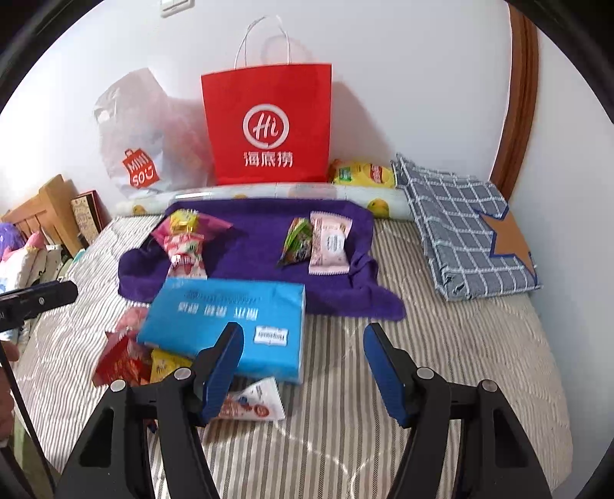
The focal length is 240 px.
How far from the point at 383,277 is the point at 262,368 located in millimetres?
210

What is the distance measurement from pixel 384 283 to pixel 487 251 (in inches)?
8.13

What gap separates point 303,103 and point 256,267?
27.7 centimetres

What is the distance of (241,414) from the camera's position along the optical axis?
0.171m

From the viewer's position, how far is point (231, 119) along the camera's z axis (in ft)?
1.153

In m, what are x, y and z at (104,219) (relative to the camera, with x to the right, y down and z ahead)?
(-0.763, -0.183, 0.655)

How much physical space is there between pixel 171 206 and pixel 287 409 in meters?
0.395

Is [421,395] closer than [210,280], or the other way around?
[421,395]

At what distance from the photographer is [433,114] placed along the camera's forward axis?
38.9 cm

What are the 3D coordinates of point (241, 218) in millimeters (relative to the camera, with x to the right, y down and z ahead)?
(-109, -85, 403)

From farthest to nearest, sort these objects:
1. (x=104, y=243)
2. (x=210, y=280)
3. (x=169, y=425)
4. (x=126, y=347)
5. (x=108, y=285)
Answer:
(x=104, y=243), (x=108, y=285), (x=210, y=280), (x=126, y=347), (x=169, y=425)

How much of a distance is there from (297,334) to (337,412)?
88 mm

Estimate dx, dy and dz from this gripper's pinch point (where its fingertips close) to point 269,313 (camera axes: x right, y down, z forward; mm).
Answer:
(-30, 3, 70)

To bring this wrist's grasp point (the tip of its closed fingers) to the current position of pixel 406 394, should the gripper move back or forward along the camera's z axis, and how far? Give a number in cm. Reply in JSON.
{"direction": "back", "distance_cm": 6.4}

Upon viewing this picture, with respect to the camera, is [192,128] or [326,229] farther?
[192,128]

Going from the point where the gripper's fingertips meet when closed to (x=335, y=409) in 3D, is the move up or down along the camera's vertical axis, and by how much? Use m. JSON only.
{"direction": "down", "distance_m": 0.096}

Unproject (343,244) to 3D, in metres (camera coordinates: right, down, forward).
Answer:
(0.049, -0.028, 0.288)

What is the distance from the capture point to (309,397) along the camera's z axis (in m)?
0.199

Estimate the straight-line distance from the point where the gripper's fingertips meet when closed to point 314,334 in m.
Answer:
0.129

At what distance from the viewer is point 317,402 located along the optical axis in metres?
0.196

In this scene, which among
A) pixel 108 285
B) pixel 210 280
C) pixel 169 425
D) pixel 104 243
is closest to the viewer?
pixel 169 425

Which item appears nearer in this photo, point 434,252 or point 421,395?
point 421,395

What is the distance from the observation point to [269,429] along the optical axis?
6.88 inches

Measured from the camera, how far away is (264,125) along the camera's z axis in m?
0.358

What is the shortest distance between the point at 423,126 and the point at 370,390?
531 millimetres

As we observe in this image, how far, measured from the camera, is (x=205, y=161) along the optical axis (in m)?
0.450

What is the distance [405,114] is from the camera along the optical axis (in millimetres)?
404
